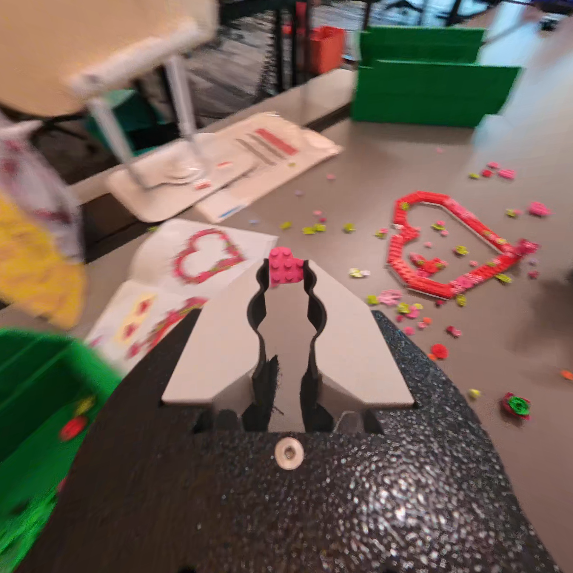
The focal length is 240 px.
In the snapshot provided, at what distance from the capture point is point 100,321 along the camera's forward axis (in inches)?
11.17

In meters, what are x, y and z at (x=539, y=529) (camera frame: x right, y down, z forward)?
(0.202, 0.194, 0.192)

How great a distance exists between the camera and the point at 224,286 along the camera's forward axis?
0.994 feet

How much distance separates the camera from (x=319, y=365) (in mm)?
73

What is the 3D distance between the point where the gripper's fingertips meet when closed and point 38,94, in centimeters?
29.3

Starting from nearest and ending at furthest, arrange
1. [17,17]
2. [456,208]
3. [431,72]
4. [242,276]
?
[242,276] < [17,17] < [456,208] < [431,72]

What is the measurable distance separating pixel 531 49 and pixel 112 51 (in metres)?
1.254

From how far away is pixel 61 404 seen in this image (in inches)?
9.32

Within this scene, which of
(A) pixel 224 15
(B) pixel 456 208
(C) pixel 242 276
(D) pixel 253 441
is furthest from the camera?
(A) pixel 224 15

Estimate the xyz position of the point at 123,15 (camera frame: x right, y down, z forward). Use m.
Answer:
(-0.180, -0.299, 0.266)

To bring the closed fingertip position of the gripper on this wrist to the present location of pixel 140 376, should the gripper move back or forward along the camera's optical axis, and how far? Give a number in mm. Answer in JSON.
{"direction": "back", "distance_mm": 83}

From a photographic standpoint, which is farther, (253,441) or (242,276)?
(242,276)

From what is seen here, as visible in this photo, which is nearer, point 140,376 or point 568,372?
point 140,376

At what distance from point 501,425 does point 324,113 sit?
0.619 metres

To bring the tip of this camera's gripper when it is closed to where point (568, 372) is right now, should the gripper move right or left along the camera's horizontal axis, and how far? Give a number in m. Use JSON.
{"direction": "right", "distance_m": 0.294}

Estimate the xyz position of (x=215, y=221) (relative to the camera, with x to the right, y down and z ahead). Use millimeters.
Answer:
(-109, -100, 370)

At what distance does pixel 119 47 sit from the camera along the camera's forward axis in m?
0.269

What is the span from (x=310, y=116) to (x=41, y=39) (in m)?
0.443

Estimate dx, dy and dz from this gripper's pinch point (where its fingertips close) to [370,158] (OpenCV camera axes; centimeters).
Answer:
(15.7, -22.7, 30.0)

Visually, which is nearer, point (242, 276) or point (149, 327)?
point (242, 276)

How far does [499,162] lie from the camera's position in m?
0.442

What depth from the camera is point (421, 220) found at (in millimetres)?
368

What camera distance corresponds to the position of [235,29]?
3355 mm

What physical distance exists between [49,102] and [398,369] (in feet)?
1.201

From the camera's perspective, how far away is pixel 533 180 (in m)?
0.414

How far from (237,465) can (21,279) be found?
0.308 metres

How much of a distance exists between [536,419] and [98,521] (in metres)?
0.344
